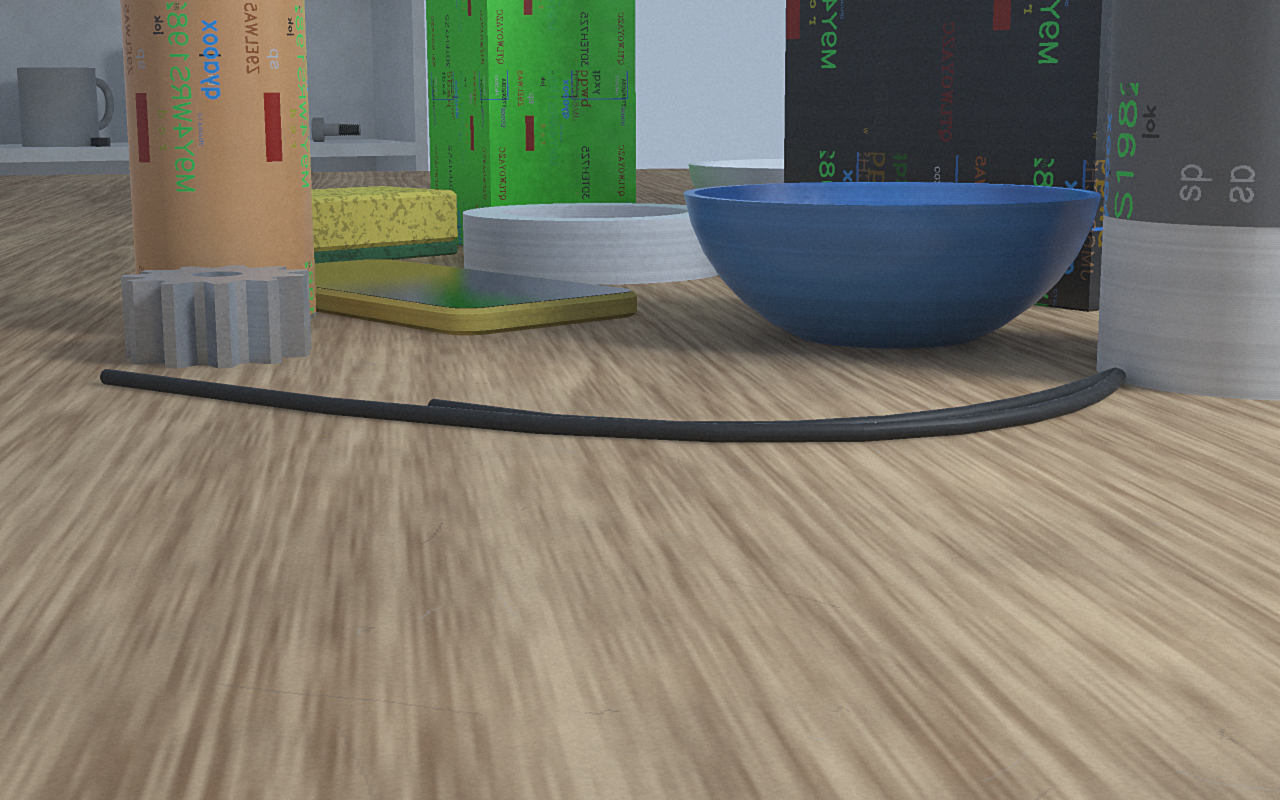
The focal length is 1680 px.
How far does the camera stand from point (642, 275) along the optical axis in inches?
25.12

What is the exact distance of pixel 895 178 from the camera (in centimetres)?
61.3

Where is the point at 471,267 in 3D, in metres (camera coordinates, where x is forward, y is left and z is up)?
(0.665, 0.067, 0.052)

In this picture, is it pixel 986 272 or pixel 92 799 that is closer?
pixel 92 799

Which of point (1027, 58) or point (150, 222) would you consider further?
point (1027, 58)

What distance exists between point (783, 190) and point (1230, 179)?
0.179 metres

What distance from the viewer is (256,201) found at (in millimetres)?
489

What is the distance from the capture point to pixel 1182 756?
181 millimetres

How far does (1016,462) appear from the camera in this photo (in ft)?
1.071

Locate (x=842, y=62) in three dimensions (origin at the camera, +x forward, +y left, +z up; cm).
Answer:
(62.8, -7.6, 12.6)

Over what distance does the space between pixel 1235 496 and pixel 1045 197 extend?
23.1 centimetres

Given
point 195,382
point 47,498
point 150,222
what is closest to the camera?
point 47,498

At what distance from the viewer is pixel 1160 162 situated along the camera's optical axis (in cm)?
39.8

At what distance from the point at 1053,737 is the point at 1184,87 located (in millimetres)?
245

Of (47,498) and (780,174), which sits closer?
(47,498)

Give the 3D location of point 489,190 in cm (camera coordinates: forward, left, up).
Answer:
(76.6, 6.8, 9.5)

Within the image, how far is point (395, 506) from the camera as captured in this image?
0.293 m

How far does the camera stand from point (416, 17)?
2.058 metres

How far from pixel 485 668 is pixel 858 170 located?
0.446m

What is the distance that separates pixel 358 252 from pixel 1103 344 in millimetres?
382

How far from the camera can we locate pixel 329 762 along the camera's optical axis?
181 millimetres

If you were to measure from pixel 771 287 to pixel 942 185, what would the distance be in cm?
10.7

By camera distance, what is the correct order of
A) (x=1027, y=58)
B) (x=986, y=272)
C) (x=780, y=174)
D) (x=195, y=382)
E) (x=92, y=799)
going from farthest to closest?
(x=780, y=174)
(x=1027, y=58)
(x=986, y=272)
(x=195, y=382)
(x=92, y=799)
